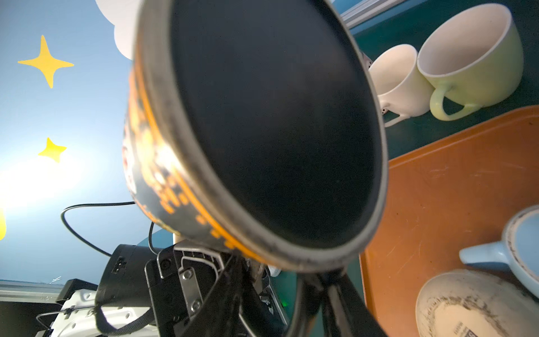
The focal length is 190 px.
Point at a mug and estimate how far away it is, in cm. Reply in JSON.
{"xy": [491, 62], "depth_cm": 20.0}
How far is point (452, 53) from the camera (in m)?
0.25
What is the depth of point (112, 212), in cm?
58.7
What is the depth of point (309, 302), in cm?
7.3
